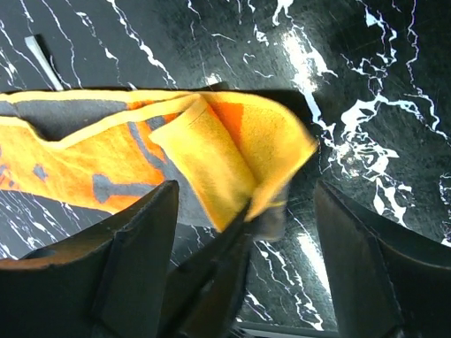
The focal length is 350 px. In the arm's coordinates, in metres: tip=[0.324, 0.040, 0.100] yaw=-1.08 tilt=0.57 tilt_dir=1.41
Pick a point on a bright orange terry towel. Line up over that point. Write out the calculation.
Bright orange terry towel: pixel (87, 149)
Spot straight below the gripper: (311, 106)
Error right in the picture ≈ -0.215 m
Error up in the picture ≈ -0.082 m
Picture right, in the arm's axes = (cos(yaw), sin(yaw)) = (cos(-1.08), sin(-1.08)) = (0.471, -0.882)
Picture up, in the arm's axes = (-sin(yaw), cos(yaw)) = (0.882, 0.471)
Move = error right × picture right + error up × picture up = -0.215 × (0.471, -0.882) + (-0.082) × (0.882, 0.471) = (-0.174, 0.151) m
New position = tip + move = (0.324, 0.040) + (-0.174, 0.151) = (0.150, 0.191) m
Distance to move = √((-0.174)² + 0.151²) = 0.230 m
Already lined up (within 0.02 m)? 0.230 ≥ 0.02, so no
